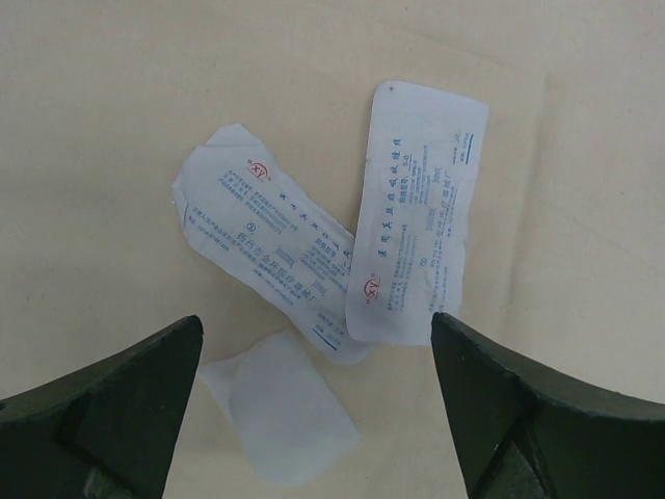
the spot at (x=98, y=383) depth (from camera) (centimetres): 9
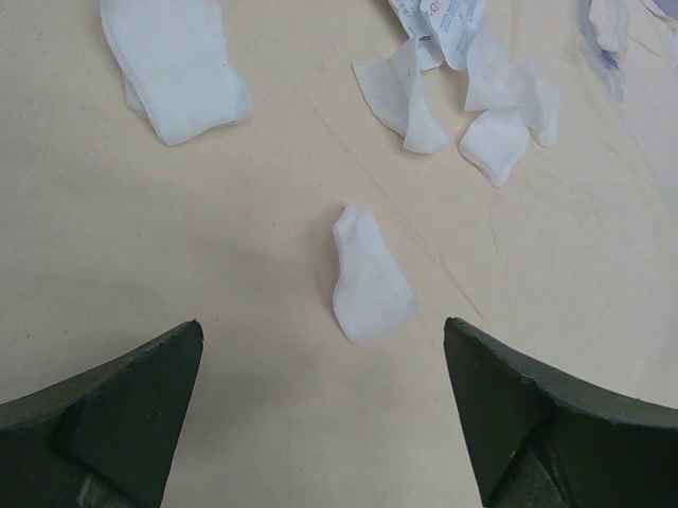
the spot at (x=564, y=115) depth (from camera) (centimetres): 36
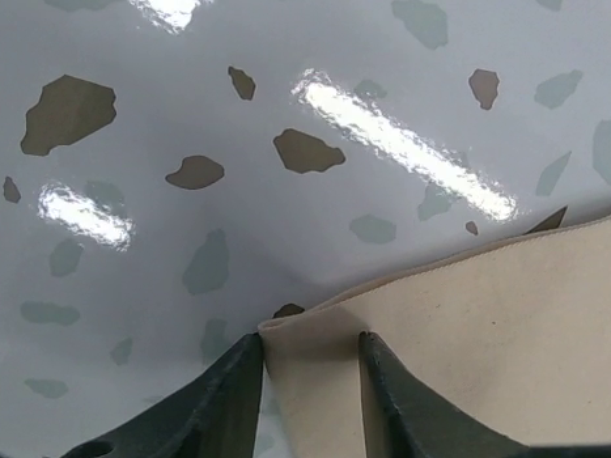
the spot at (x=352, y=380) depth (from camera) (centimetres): 16
